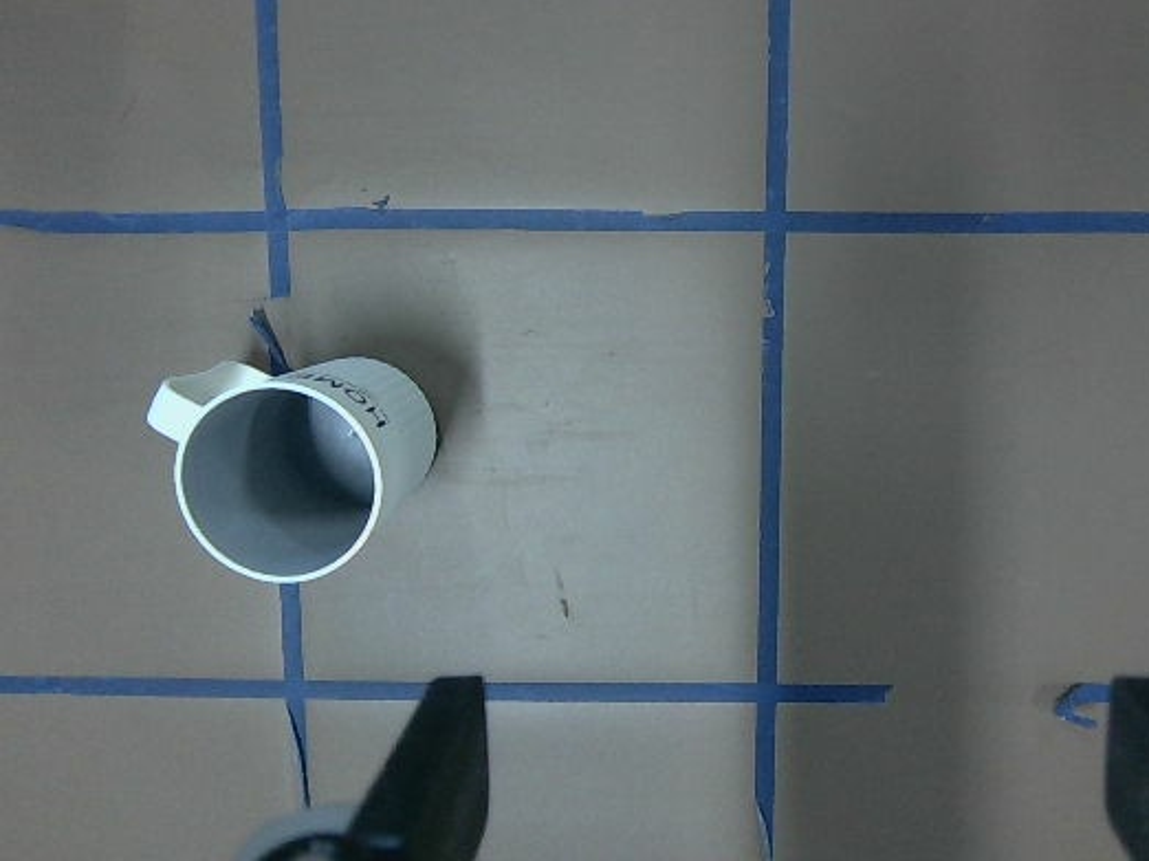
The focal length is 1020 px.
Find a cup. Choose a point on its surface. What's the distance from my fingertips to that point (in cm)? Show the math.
Where the fingertips would meet: pixel (789, 702), depth ≈ 16.0 cm
Cup: pixel (296, 459), depth ≈ 49.9 cm
Forward = object depth - fingertip depth = 49.9 - 16.0 = 33.9 cm
Right of the fingertips ≈ -21.5 cm
Down from the fingertips ≈ 0.2 cm
Total distance = sqrt(forward^2 + right^2 + down^2) = sqrt(33.9^2 + (-21.5)^2 + 0.2^2) = 40.1 cm
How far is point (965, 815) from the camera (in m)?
0.527
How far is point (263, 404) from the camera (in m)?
0.460
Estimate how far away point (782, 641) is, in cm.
51.7
